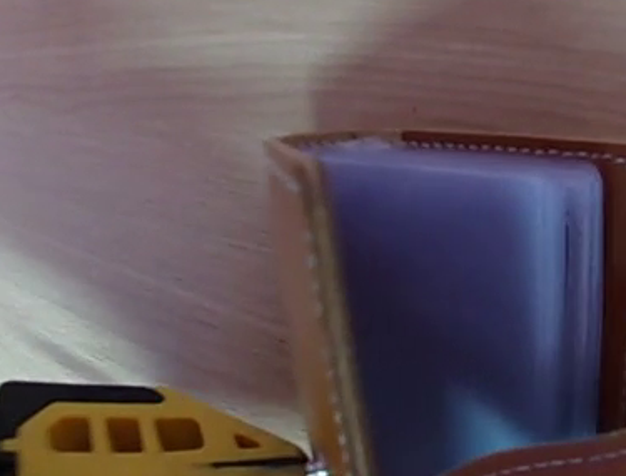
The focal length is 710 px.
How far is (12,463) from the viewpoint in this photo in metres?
0.123

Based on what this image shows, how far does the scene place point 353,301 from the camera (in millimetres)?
129

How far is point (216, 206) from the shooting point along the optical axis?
0.593 feet

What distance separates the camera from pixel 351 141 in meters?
0.148

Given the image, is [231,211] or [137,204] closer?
[231,211]

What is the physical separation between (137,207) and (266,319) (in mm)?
54

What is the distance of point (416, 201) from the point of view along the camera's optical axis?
119 millimetres

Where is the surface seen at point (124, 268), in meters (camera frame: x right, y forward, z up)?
(-0.058, 0.210, -0.009)

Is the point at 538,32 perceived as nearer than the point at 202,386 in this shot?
Yes

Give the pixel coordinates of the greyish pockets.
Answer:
(461,306)

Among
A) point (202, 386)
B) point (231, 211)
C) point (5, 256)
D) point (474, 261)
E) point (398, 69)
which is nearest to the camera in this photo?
point (474, 261)

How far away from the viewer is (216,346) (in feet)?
0.630

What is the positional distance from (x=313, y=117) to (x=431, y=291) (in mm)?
54

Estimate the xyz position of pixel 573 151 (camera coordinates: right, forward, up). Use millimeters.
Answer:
(47, 122, 16)

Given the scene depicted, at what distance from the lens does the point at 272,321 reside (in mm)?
177

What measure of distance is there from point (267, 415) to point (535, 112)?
0.352ft

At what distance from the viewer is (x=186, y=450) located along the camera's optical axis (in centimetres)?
13.8

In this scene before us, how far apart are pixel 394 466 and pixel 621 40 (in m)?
0.091
